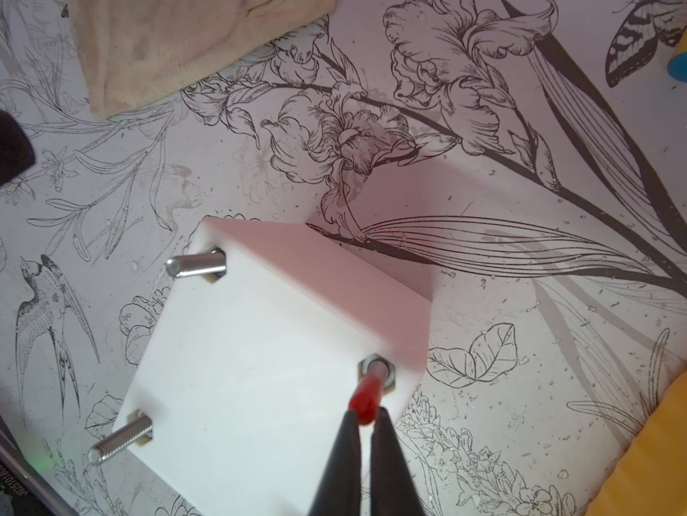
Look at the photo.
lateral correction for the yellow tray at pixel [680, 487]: right
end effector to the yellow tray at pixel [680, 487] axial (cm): 2.5
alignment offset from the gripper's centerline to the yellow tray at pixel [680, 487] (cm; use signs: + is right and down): 14.4, 7.0
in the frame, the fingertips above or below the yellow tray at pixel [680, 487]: above
